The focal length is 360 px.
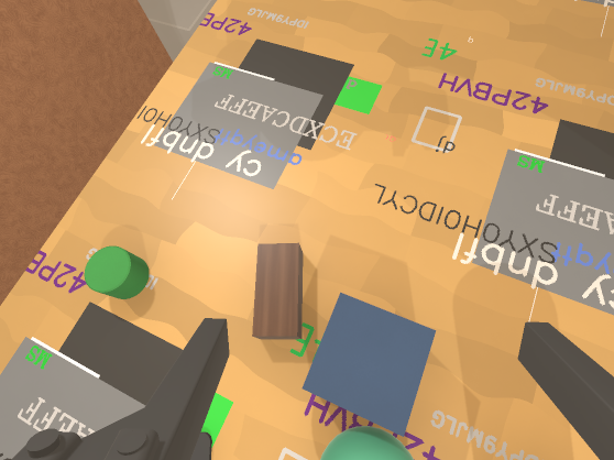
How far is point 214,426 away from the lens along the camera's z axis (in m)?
0.24

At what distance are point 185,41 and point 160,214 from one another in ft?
3.37

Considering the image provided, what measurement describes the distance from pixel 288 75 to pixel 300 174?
0.11 meters

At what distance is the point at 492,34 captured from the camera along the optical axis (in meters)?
0.33

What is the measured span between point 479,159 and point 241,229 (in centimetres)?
19.7

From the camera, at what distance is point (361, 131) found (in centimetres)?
30.9

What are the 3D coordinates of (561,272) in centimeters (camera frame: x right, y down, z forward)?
(17.6, 2.9, 25.0)

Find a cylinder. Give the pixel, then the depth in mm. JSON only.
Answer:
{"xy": [117, 273], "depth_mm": 256}

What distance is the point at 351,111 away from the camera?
1.040ft

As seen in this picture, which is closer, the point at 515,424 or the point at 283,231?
the point at 515,424

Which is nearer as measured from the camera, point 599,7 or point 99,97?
point 599,7

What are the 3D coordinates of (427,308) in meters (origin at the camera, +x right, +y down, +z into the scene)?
(0.083, 0.054, 0.251)

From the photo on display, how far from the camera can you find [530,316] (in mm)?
242

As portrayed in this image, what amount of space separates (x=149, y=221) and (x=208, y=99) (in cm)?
12.7

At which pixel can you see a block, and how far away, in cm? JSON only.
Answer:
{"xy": [370, 362], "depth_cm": 19.2}

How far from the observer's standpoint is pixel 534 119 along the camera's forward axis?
0.29 metres

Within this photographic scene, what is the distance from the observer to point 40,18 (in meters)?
0.55

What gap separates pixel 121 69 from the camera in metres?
0.71

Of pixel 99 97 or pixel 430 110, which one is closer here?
pixel 430 110
